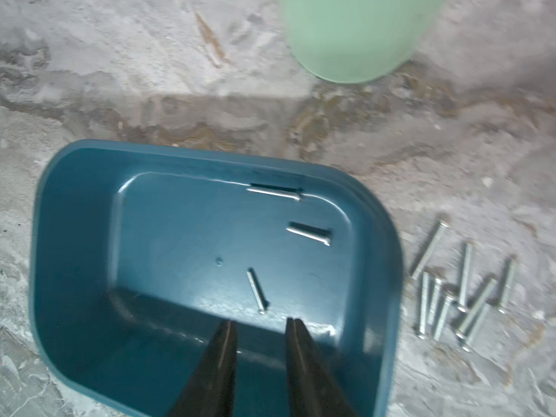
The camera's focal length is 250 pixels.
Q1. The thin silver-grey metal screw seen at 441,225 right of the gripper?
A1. Yep

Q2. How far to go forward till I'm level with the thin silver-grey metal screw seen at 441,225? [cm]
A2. 8.4 centimeters

